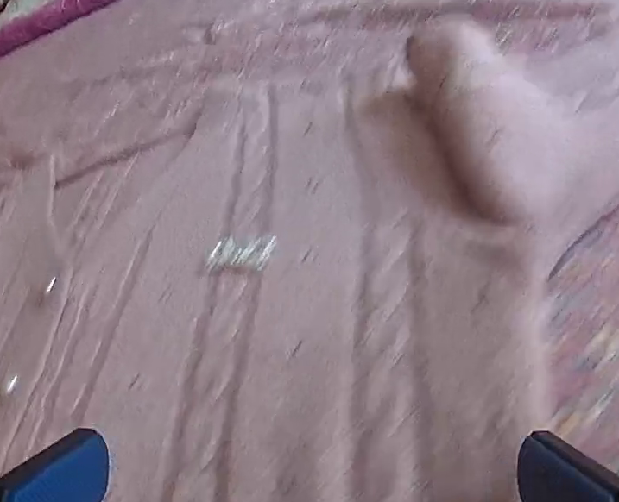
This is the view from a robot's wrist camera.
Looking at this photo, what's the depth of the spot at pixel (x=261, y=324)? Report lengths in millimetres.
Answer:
247 millimetres
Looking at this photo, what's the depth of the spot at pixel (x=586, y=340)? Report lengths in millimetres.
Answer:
189 millimetres
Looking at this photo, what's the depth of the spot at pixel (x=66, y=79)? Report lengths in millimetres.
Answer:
764 millimetres
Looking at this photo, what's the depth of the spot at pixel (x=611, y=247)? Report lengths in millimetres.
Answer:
215 millimetres
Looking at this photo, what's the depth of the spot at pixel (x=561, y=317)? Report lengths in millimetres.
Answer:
200 millimetres
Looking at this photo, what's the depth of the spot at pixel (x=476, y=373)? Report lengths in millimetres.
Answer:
188 millimetres
